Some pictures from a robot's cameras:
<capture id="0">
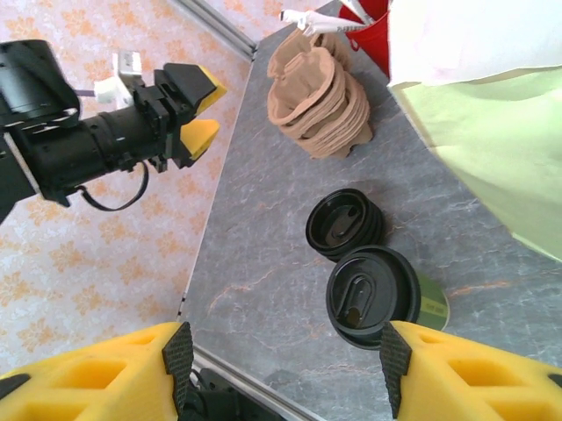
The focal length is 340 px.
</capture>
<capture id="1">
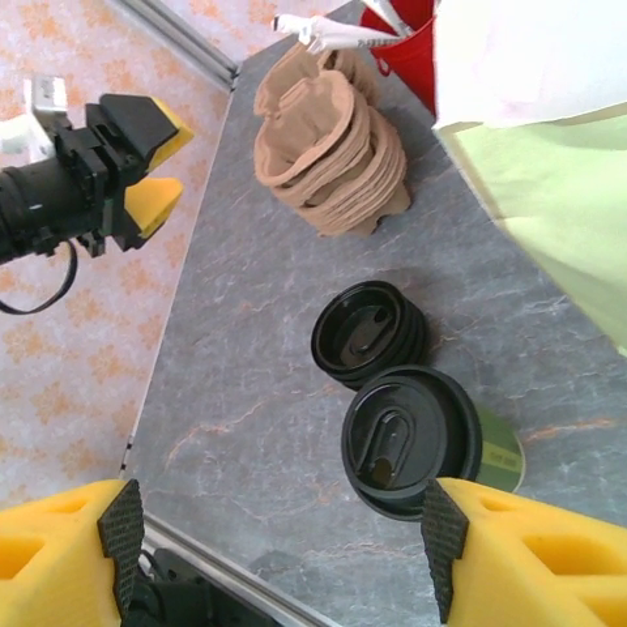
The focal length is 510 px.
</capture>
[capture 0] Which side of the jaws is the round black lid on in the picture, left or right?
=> Right
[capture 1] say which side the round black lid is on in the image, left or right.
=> Right
